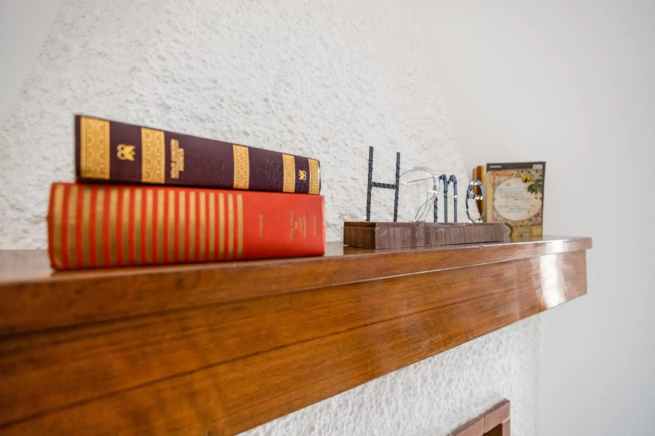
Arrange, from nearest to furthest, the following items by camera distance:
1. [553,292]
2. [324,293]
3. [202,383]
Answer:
[202,383] → [324,293] → [553,292]

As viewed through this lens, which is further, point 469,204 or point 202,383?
point 469,204

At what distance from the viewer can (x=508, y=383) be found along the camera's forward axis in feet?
3.69

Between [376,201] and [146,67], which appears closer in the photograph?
[146,67]

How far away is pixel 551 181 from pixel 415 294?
1188 mm

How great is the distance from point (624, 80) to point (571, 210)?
1.78 feet

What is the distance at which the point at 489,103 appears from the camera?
1.42 meters

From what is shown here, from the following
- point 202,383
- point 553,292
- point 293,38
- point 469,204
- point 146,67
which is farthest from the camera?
point 469,204

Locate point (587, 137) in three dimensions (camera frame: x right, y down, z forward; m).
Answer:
(1.06, -0.33, 1.30)

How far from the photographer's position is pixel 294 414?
59 centimetres

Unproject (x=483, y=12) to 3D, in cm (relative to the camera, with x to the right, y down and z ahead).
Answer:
(70, -92, 143)

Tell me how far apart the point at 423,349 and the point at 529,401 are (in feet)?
3.61

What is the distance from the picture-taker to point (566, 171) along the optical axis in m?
1.32

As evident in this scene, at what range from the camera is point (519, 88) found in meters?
1.39

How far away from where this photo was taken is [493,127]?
1.42 metres

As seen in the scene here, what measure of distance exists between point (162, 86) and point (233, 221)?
0.35 meters

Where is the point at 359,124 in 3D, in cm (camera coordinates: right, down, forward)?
(8, -25, 86)

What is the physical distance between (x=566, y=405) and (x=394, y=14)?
1656mm

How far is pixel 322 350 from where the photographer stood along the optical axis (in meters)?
0.41

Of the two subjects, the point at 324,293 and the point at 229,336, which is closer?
the point at 229,336

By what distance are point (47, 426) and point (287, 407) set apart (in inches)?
8.9

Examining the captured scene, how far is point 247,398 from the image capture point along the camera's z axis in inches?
13.9

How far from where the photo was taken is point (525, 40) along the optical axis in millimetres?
1389
